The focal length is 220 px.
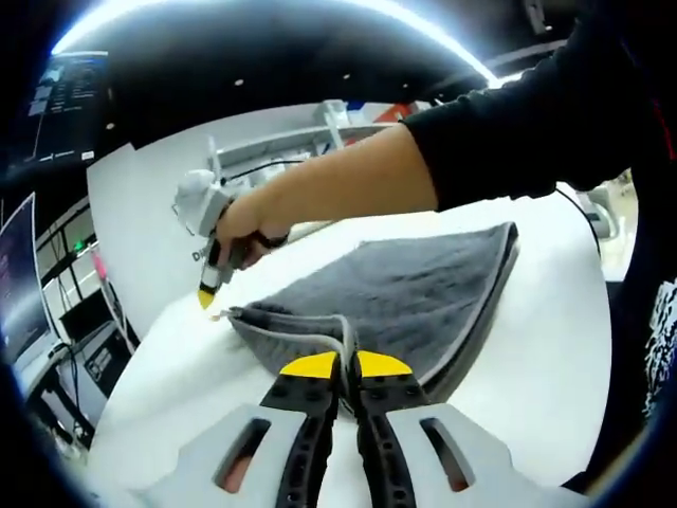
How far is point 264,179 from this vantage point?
2091 mm

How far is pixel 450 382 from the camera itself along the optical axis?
0.118 metres

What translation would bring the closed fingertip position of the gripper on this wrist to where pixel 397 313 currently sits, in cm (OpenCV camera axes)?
(5.7, 1.0, 8.8)

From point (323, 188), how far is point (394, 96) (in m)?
4.826

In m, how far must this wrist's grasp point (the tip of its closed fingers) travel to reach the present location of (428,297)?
0.130

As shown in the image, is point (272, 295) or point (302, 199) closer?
point (302, 199)

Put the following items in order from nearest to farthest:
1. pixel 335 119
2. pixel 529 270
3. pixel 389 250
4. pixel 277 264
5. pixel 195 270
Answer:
1. pixel 529 270
2. pixel 389 250
3. pixel 277 264
4. pixel 195 270
5. pixel 335 119

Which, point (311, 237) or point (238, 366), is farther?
point (311, 237)

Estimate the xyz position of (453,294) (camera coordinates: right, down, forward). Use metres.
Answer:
(0.111, 0.042, 0.203)

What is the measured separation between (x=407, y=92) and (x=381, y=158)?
4.921 meters

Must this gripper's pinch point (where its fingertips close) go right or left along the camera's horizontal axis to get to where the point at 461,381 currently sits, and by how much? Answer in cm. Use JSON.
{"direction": "right", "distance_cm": 8.0}

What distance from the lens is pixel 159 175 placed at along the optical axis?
75.24 inches

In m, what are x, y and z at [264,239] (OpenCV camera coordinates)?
(-0.099, -0.017, 0.275)

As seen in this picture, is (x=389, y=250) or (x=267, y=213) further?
(x=389, y=250)

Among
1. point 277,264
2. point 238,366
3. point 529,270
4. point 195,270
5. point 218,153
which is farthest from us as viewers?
point 195,270

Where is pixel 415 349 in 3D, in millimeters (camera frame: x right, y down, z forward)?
(56, 75, 156)

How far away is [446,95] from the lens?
401.6 centimetres

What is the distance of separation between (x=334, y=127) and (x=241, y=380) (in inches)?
114.17

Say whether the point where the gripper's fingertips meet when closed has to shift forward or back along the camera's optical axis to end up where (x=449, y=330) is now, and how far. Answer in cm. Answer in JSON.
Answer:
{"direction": "forward", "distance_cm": 3.2}

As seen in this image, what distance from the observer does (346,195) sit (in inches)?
7.97

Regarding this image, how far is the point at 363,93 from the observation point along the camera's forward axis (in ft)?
10.780

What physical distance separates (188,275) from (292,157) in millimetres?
1811

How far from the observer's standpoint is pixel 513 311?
14.7 cm

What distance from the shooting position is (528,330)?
0.391 ft

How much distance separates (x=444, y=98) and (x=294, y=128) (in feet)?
13.080

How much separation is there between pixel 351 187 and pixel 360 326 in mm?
134

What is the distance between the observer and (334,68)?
2.333 metres
